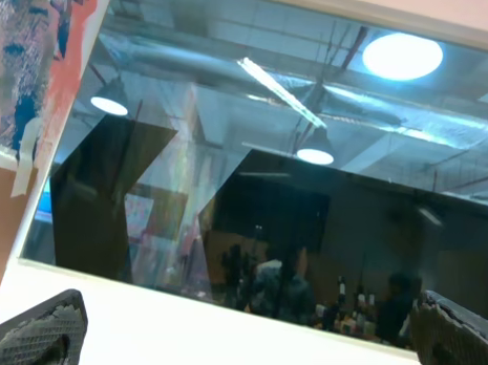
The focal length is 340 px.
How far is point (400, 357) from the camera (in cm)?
84.5
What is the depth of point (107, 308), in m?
0.84
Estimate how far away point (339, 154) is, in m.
0.95
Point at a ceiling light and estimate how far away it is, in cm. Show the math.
Location: (402, 55)
Opposite edges: (364, 50), (439, 65)
Span in the image = sqrt((439 - 364)^2 + (65 - 50)^2) = 76 px
Real span ≈ 22.2 cm
Distance from the camera = focal length * real span / span in the image = 340 * 22.2 / 76 = 99.3 cm
